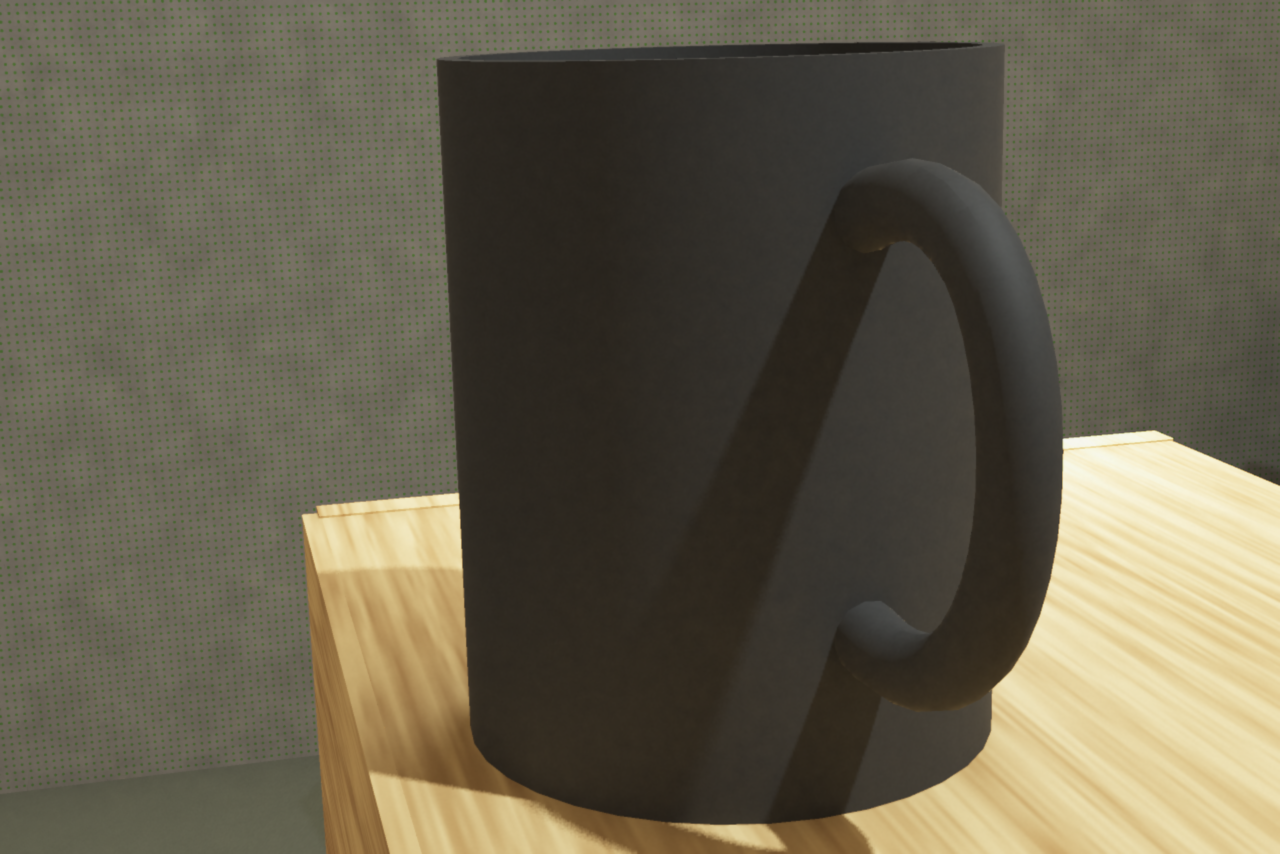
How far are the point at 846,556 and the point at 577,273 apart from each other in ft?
0.167

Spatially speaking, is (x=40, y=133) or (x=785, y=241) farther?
(x=40, y=133)

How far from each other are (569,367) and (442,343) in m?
2.549

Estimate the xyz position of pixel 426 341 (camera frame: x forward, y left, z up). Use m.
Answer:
(2.755, 0.328, 0.131)

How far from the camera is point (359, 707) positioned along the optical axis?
28.5 centimetres

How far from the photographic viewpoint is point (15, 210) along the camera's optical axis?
2566mm

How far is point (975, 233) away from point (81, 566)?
2656 mm

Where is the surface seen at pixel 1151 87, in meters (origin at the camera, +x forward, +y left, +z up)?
(2.966, -0.845, 0.561)

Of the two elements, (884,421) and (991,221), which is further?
(884,421)

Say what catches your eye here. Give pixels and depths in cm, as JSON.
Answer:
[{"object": "mug", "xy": [742, 421], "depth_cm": 22.8}]

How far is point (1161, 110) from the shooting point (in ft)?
9.773

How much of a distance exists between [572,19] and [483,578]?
2.533m

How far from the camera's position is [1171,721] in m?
0.271

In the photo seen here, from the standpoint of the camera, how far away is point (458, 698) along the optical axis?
288mm

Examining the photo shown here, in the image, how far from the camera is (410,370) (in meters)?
2.758

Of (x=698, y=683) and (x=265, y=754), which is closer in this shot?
(x=698, y=683)

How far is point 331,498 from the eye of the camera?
277.0 cm

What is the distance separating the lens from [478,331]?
9.64 inches
